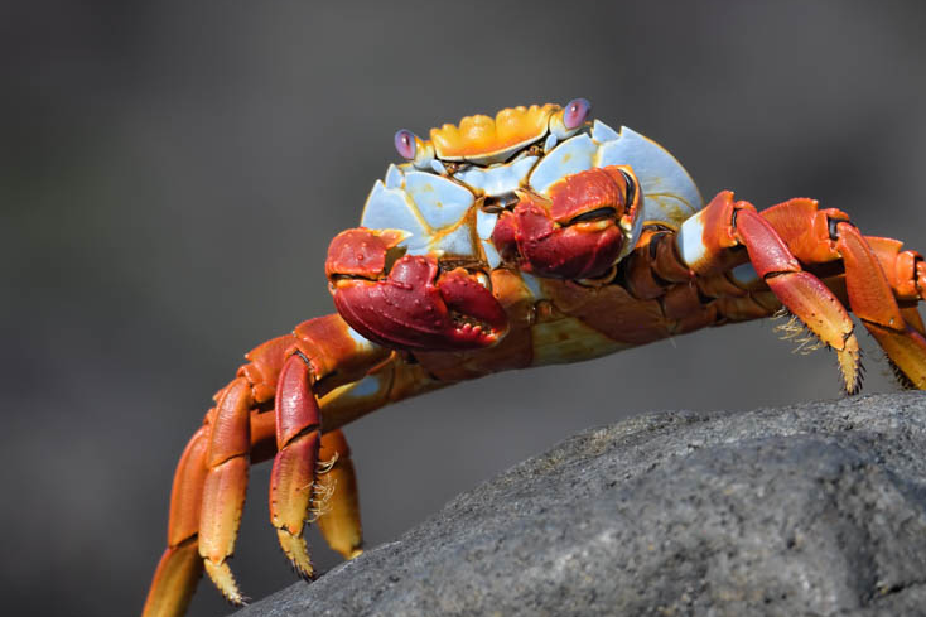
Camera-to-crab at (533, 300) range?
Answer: around 357 millimeters
